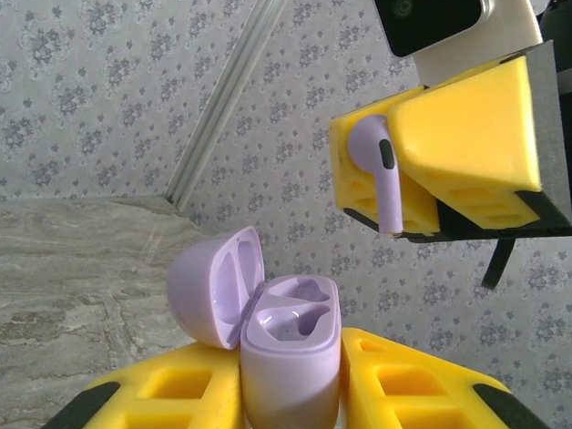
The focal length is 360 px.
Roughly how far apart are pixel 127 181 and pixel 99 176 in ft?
0.24

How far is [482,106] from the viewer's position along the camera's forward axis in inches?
3.46

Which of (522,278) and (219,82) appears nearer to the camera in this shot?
(522,278)

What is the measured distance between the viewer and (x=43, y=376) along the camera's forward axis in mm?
336

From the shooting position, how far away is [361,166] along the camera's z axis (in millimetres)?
97

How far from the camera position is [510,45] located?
0.15 metres

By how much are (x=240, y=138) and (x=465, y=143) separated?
0.76 meters

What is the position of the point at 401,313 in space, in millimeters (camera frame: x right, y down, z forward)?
(223, 192, 687)

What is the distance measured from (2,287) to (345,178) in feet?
1.49

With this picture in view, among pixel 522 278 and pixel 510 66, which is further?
pixel 522 278

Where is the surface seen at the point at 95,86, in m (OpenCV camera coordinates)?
(-0.305, -0.204, 0.568)

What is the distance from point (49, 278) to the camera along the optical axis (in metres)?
0.44

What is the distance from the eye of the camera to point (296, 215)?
0.77 meters

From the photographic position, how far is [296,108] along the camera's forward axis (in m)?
0.75

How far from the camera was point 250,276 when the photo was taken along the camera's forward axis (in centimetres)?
9.6

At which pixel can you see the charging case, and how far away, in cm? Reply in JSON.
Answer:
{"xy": [290, 358], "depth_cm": 6.4}

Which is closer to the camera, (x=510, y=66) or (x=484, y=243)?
(x=510, y=66)

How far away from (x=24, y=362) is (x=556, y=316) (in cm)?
74.0
